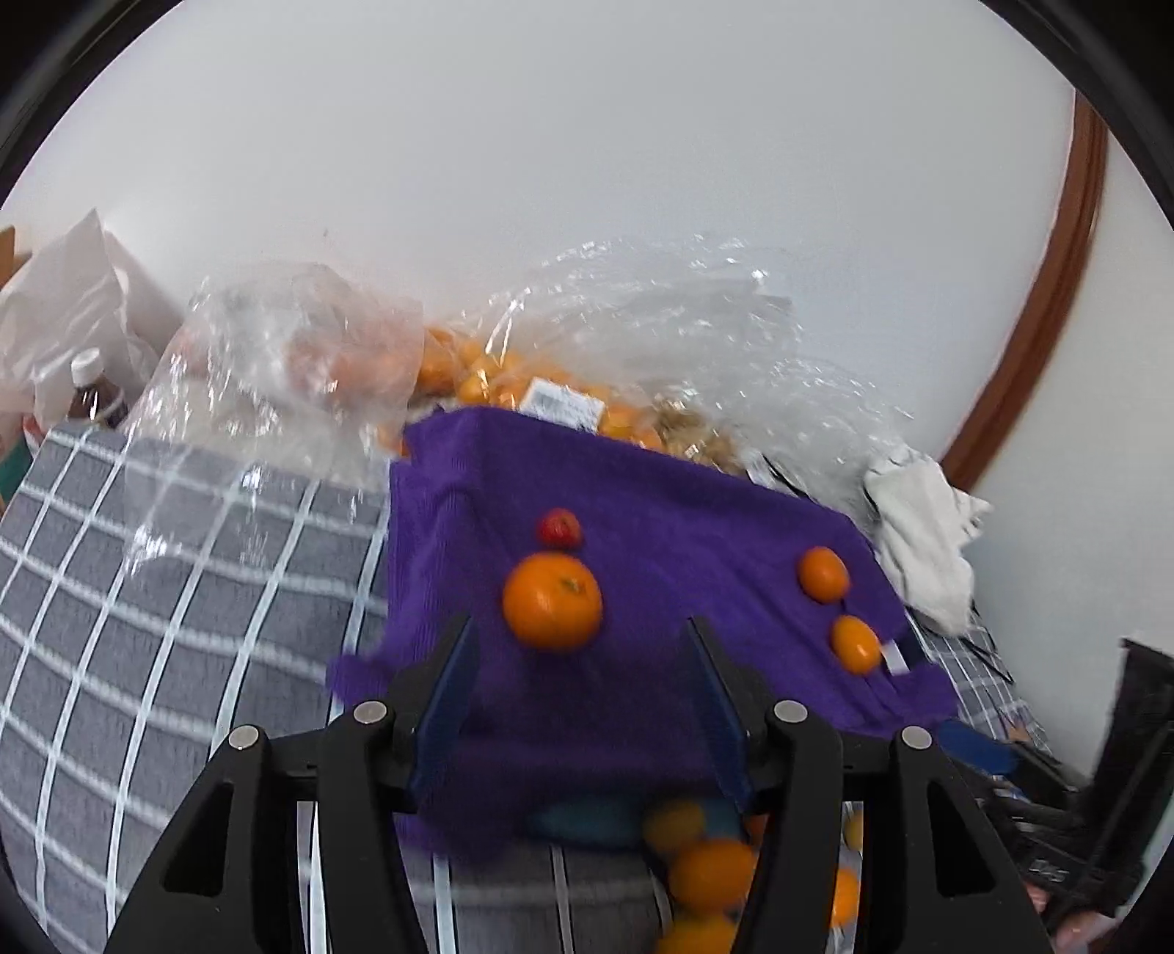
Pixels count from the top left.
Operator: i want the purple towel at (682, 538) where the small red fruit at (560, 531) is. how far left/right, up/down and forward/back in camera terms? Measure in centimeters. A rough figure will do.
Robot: 8cm to the left; 1cm up; 6cm back
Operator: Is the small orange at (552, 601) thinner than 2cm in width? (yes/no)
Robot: no
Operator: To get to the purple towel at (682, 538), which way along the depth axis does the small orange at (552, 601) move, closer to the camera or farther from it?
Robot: farther
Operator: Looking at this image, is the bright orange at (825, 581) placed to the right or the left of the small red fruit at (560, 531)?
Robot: right
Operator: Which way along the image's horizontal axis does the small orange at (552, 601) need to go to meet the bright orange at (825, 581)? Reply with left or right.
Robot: right
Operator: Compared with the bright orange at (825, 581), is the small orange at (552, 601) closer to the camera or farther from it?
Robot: closer
